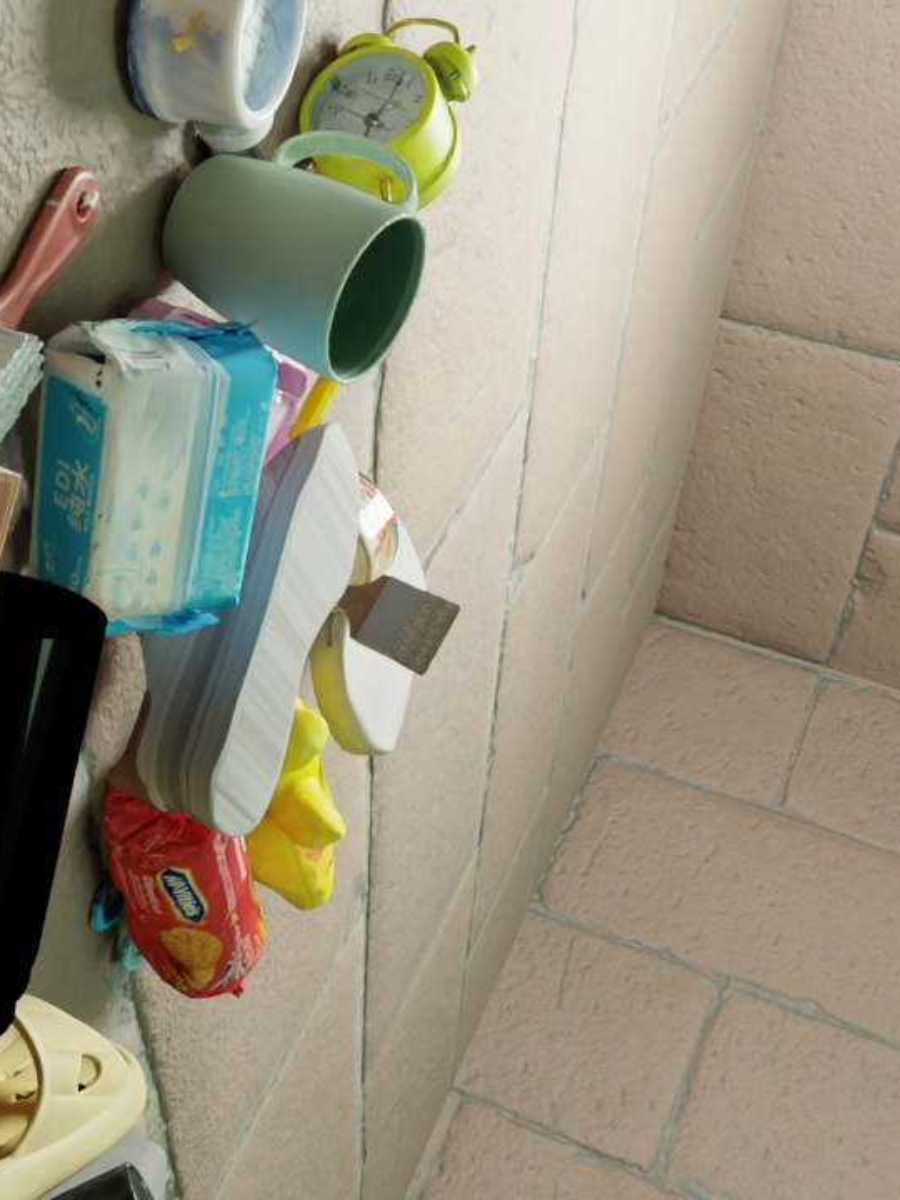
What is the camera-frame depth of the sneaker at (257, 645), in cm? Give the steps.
Edge pixels: (325, 423), (184, 815)
Actual size across the line of sight ≈ 21.6 cm
Apparent size = sqrt((325 - 184)^2 + (815 - 423)^2) = 417 px
Focal length ≈ 1530 px
Depth = focal length * actual size / apparent size = 1530 * 21.6 / 417 = 79.3 cm
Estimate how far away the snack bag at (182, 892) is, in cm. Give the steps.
Edge pixels: (145, 802), (191, 998)
Actual size across the line of sight ≈ 11.6 cm
Apparent size = sqrt((191 - 145)^2 + (998 - 802)^2) = 201 px
Depth = focal length * actual size / apparent size = 1530 * 11.6 / 201 = 88.3 cm
